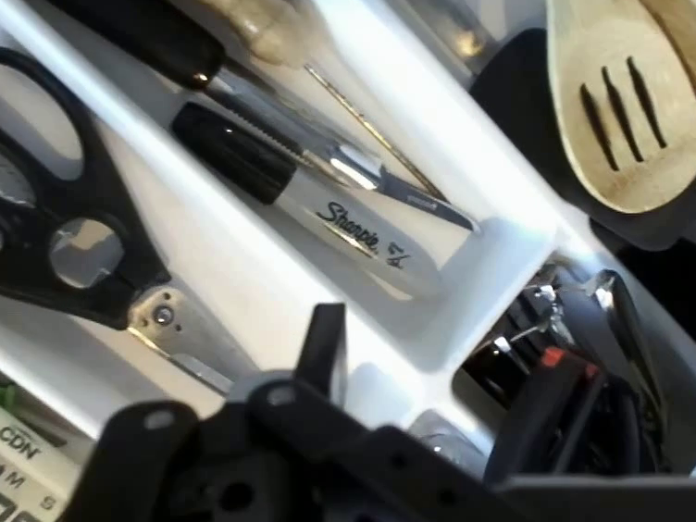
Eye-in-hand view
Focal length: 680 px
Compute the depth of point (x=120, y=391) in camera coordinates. The range from the camera to point (x=120, y=391) is 0.281 m.
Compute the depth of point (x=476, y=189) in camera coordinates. The range from the camera to point (x=476, y=189) is 0.314 m.
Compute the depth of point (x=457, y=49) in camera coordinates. The range from the camera to point (x=457, y=49) is 0.316 m.
